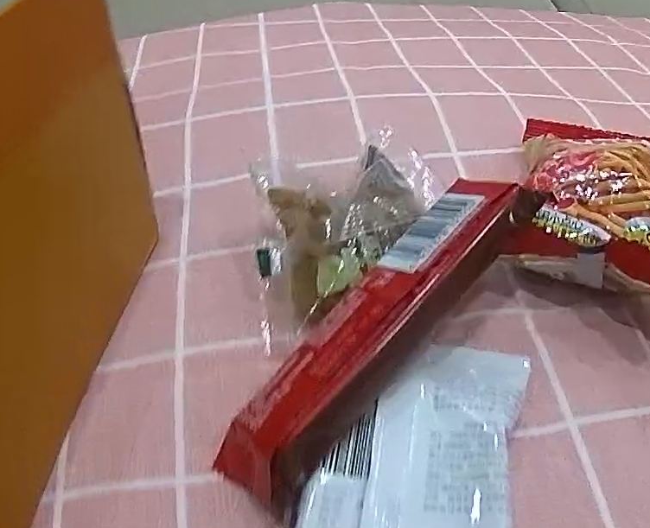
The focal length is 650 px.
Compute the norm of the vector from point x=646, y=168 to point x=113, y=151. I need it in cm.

Approximately 17.6 centimetres

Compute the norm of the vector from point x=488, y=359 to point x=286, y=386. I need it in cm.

Approximately 6.1 centimetres

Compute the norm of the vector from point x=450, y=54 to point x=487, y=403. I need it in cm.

Approximately 24.4 centimetres

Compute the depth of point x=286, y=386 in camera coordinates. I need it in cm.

Approximately 16.1 centimetres

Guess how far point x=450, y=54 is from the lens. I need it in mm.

Approximately 348 millimetres

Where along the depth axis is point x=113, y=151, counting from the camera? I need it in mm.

Approximately 196 millimetres

